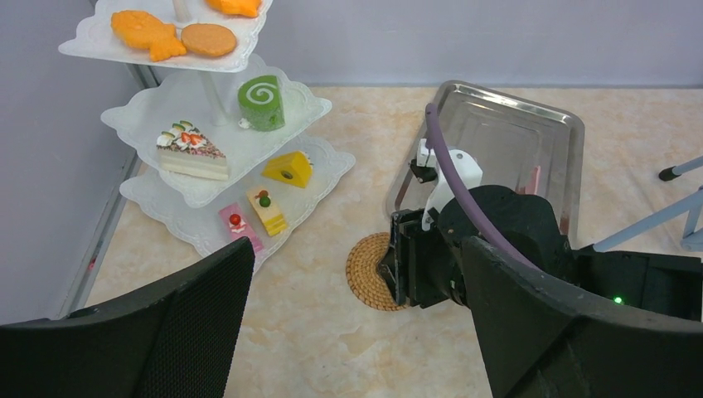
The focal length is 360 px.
Is the width of the green swirl roll smaller than 9 cm? Yes or no?

Yes.

Would a person carrying the green swirl roll over to the steel tray at pixel (x=521, y=136) have to move it toward the right or the left side of the photo?

Right.

Toward the green swirl roll: does the steel tray at pixel (x=521, y=136) go closer to the camera or farther from the camera?

Closer.

